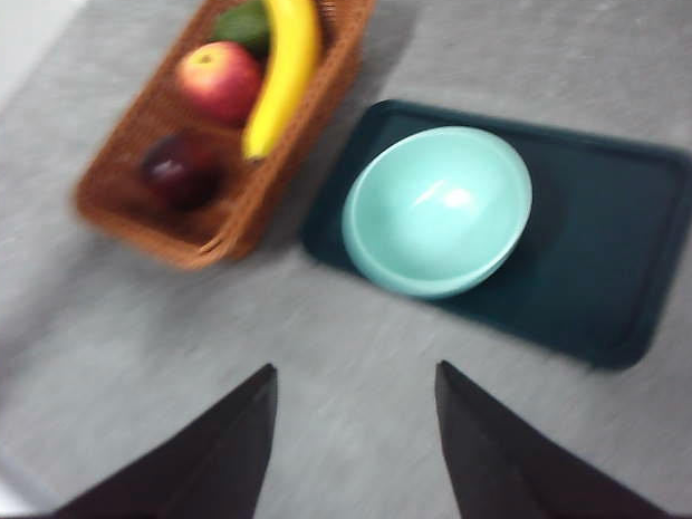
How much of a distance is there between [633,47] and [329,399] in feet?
1.19

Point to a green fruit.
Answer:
[244, 25]

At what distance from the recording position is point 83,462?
1.351ft

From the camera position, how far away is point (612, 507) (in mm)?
66

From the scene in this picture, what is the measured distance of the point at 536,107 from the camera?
405 millimetres

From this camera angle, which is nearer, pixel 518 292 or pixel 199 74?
pixel 518 292

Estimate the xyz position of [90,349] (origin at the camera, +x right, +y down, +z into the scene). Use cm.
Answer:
(-22.9, 8.1, 45.9)

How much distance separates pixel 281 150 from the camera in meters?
0.40

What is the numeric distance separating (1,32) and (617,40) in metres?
0.74

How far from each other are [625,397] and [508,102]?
0.802ft

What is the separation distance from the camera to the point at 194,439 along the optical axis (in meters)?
0.09

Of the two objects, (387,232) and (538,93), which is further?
(538,93)

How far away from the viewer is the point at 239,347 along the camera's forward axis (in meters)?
0.41

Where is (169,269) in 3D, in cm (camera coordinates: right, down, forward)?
(-16.3, 0.9, 46.8)

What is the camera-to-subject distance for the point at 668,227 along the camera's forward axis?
32.9cm

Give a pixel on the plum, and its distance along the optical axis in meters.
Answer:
(179, 167), 0.433 meters

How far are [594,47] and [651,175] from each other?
13.0 centimetres

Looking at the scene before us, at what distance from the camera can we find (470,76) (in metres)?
0.44
